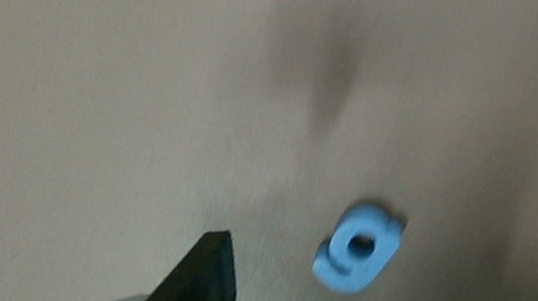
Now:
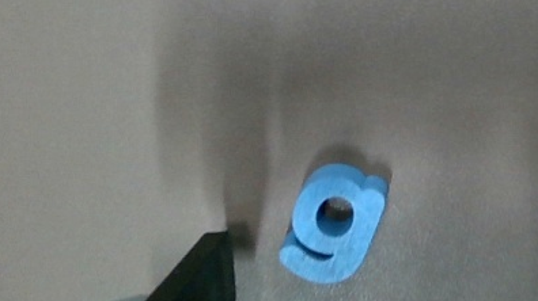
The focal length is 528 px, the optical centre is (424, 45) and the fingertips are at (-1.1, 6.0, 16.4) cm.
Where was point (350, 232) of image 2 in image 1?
[370, 258]
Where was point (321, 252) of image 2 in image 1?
[344, 270]
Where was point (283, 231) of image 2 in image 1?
[314, 247]
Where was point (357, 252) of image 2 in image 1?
[371, 273]
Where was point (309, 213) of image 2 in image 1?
[343, 241]
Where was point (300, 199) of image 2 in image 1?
[339, 231]
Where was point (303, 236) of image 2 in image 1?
[335, 256]
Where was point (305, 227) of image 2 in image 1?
[337, 250]
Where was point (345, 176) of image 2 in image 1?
[375, 218]
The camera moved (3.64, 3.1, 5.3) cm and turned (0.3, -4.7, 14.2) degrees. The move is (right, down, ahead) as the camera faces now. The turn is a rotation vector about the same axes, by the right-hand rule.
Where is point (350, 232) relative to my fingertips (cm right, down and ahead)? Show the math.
In image 1: (370, 258)
Lens distortion: small
With the camera's turn undone = (370, 258) rotated by (-0.3, 4.7, -14.2) degrees = (467, 262)
Parallax in x = 467 - 350 = 117 px
Pixels from centre = 467 - 424 = 43 px
Depth = (focal length * move right - pixels from centre * move ahead) / parallax = (528 * 3.64 - 43 * 5.3) / 117 = (1921.92 - 227.9) / 117 = 1694.02 / 117 = 14.5 cm
Right of the camera = (x - centre x) * depth / focal length = (350 - 424) * 14.5 / 528 = -2.0 cm
Down from the camera = (y - centre y) * depth / focal length = (232 - 45) * 14.5 / 528 = 5.1 cm
Offset = (right, down, depth) - fingertips = (-2.0, 5.1, 14.5) - (-1.1, 6.0, 16.4) = (-0.9, -0.9, -1.9) cm
Is that point where the fingertips would close? maybe
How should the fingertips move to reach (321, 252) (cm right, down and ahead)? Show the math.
In image 1: (344, 270)
Lens distortion: small
With the camera's turn undone = (344, 270) rotated by (-0.3, 4.7, -14.2) degrees = (445, 280)
Parallax in x = 445 - 321 = 124 px
Pixels from centre = 445 - 424 = 21 px
Depth = (focal length * move right - pixels from centre * move ahead) / parallax = (528 * 3.64 - 21 * 5.3) / 124 = (1921.92 - 111.3) / 124 = 1810.62 / 124 = 14.6 cm
Right of the camera = (x - centre x) * depth / focal length = (321 - 424) * 14.6 / 528 = -2.8 cm
Down from the camera = (y - centre y) * depth / focal length = (252 - 45) * 14.6 / 528 = 5.7 cm
Offset = (right, down, depth) - fingertips = (-2.8, 5.7, 14.6) - (-1.1, 6.0, 16.4) = (-1.7, -0.3, -1.8) cm
Is that point where the fingertips would close? yes
